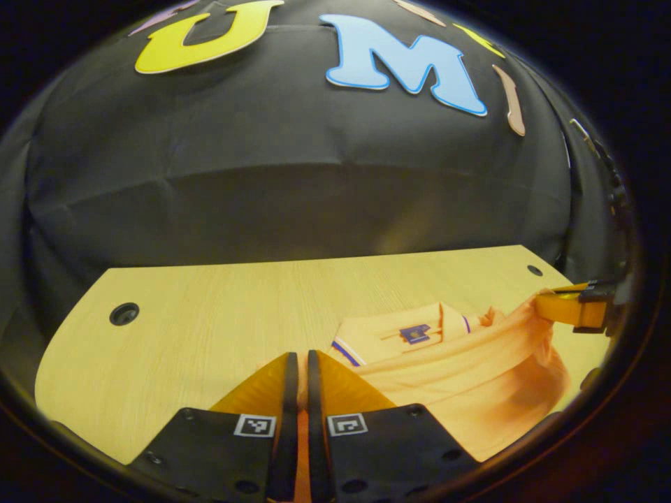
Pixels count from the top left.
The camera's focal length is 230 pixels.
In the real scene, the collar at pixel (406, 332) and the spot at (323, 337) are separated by 10.2 cm, point to point.
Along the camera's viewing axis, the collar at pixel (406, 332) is 24.9 cm out.
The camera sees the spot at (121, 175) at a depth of 25.8 cm.
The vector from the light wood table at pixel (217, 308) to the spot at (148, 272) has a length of 20.0 cm.
